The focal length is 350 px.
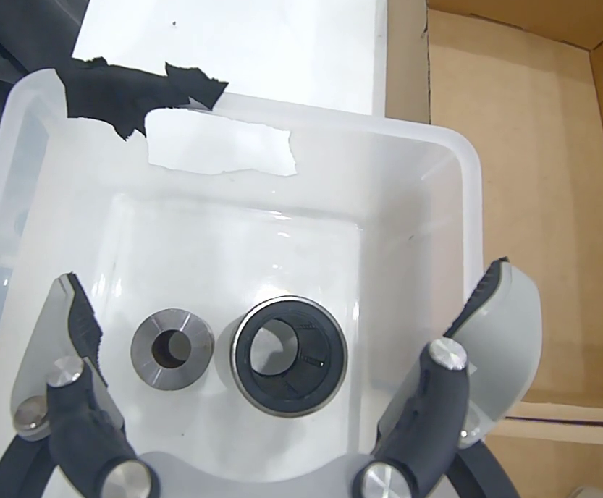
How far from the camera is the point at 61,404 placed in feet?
0.234

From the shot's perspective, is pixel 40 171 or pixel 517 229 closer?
pixel 40 171

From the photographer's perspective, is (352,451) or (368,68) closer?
(352,451)

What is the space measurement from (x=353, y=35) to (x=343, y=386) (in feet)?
0.884

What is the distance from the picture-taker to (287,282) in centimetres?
22.5

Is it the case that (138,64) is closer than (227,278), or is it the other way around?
(227,278)

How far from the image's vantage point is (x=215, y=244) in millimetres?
222

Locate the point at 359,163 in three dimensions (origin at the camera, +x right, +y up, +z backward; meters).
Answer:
(0.028, 0.042, -0.176)

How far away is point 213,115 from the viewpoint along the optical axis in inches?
5.68

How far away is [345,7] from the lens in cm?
28.8

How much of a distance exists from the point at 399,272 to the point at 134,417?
0.174 metres

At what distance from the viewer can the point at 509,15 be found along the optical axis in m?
0.301

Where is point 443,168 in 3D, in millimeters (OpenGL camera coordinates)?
(64, 37, -162)

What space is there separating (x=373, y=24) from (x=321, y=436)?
12.43 inches

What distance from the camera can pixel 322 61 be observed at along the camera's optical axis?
0.271 m

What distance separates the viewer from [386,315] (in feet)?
0.679

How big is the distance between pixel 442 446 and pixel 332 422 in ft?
0.512

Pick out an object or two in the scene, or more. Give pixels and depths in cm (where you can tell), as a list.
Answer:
- bin [363, 124]: 14.9 cm
- ring [337, 354]
- bushing [171, 348]: 16.3 cm
